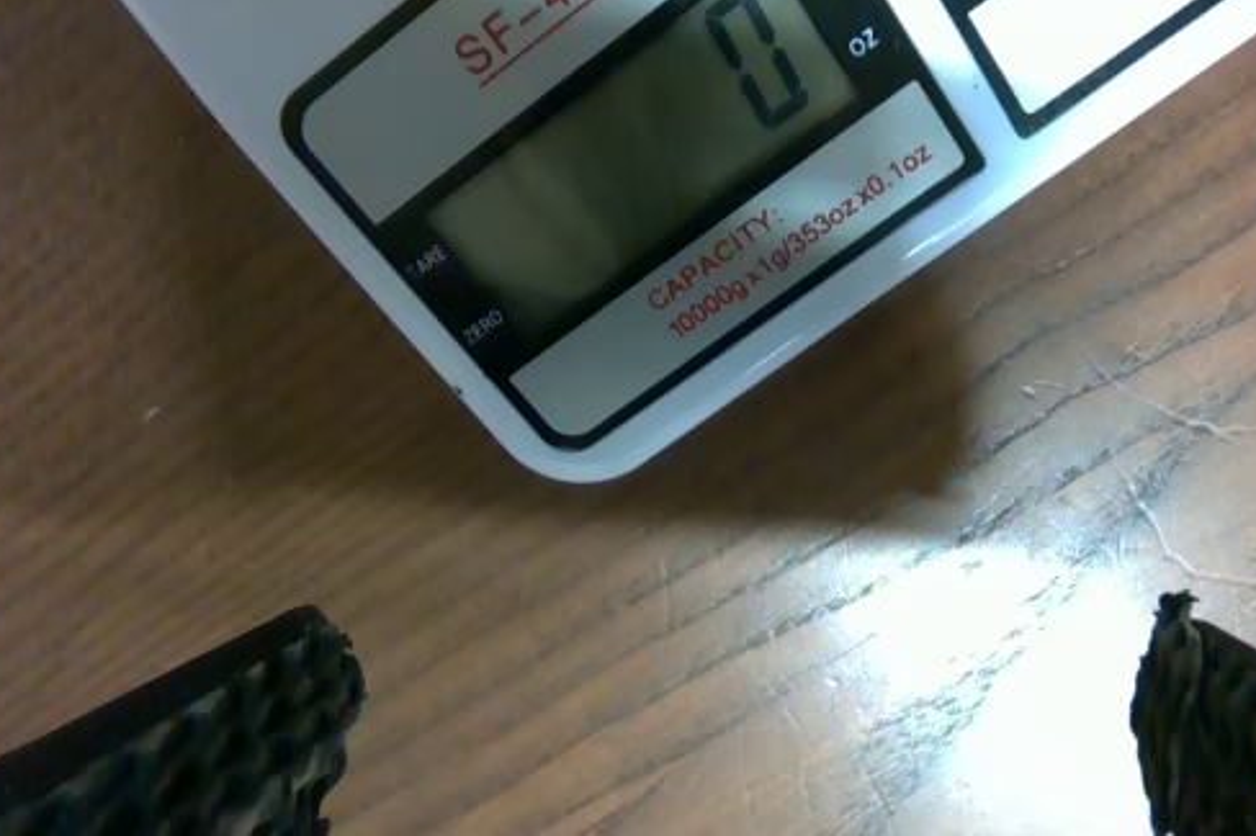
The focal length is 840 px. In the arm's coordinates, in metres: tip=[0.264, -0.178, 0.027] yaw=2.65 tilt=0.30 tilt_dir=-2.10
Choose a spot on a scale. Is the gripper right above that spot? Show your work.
Scale: at (618, 194)
Where the gripper would land: (743, 549)
Gap right in the image ~ -0.015 m
Gap up in the image ~ 0.054 m
Image right, in the arm's axes = (cos(yaw), sin(yaw)) = (cos(2.65), sin(2.65)) = (-0.882, 0.472)
Image up, in the arm's axes = (-sin(yaw), cos(yaw)) = (-0.472, -0.882)
Move = gap right * image right + gap up * image up = -0.015 * (-0.882, 0.472) + 0.054 * (-0.472, -0.882) = (-0.012, -0.055) m
Target = tip + move = (0.264, -0.178) + (-0.012, -0.055) = (0.252, -0.233) m
Length of the move = sqrt((-0.012)**2 + (-0.055)**2) = 0.056 m
Lined up (within 0.02 m)? 0.056 >= 0.02, so no
